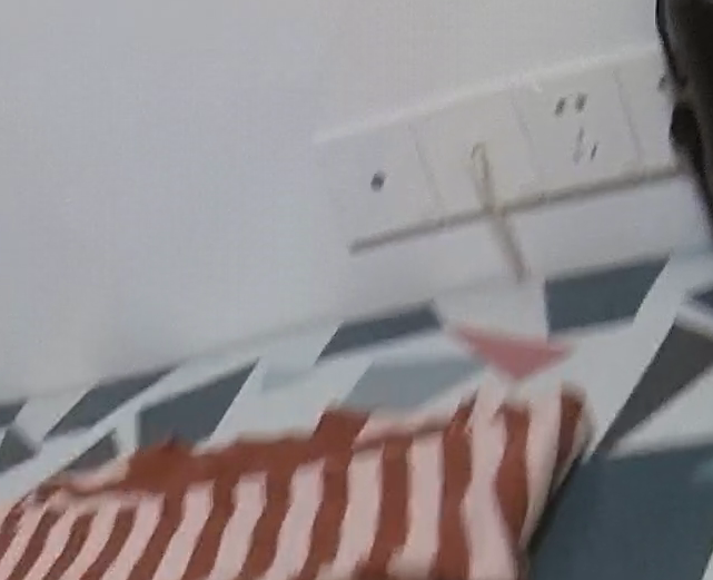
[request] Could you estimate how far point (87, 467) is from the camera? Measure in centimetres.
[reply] 61.5 cm
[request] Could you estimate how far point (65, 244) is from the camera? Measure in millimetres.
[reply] 783 mm
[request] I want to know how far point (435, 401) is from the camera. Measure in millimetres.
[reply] 529 mm
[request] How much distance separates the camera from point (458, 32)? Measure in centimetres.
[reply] 64.1 cm
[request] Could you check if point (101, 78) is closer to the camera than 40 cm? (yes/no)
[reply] no
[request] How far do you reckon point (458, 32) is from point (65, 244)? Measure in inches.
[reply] 16.8 in
